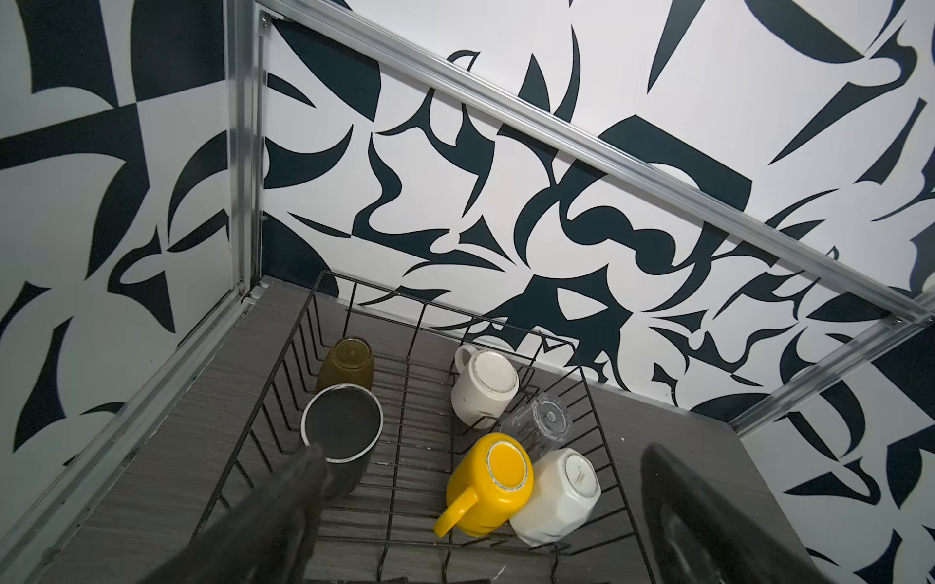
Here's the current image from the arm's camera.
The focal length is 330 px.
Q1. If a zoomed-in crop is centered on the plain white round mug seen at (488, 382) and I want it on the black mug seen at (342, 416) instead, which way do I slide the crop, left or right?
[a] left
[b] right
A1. a

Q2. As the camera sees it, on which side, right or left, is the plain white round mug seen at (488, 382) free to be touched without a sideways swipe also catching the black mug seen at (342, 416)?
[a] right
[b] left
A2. a

